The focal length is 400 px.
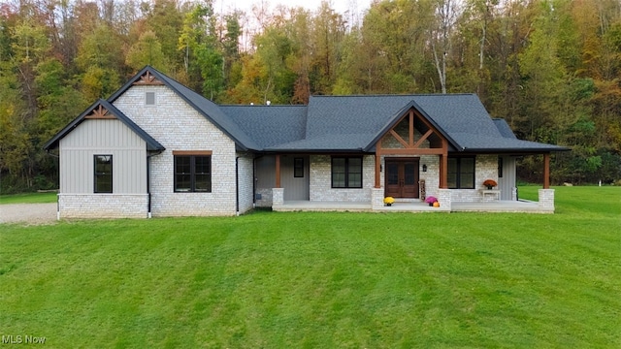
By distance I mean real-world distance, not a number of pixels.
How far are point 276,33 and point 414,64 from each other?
11.9 meters

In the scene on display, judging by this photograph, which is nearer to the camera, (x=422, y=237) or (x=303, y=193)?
(x=422, y=237)

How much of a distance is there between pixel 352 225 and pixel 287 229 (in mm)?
1924

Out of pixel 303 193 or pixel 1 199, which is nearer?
pixel 303 193

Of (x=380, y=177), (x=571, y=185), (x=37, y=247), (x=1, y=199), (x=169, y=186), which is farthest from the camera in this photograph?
(x=571, y=185)

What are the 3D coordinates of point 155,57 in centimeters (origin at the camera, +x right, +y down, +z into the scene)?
(-1254, -948, 3272)

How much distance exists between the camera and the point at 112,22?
3853 centimetres

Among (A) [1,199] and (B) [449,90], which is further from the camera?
(B) [449,90]

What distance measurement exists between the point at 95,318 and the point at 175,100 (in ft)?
30.6

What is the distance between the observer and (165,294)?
703cm

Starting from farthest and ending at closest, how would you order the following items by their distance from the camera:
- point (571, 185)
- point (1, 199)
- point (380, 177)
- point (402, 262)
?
point (571, 185) → point (1, 199) → point (380, 177) → point (402, 262)

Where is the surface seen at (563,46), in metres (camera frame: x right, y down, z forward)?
(20.68, -10.52, 33.03)

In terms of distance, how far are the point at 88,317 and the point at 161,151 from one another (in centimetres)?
845

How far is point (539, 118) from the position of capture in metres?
31.7

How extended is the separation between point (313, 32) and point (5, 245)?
29780 millimetres

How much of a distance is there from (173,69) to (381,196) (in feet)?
88.9

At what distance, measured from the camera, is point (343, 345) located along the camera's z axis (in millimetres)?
5359

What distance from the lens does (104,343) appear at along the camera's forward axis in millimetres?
5605

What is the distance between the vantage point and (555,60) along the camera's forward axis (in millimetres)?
31234

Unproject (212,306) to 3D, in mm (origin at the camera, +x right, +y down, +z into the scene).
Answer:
(-1580, 2146, 6543)

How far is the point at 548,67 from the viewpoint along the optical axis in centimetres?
3077

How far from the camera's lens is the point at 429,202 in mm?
15211

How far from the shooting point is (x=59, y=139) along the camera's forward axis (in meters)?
13.4
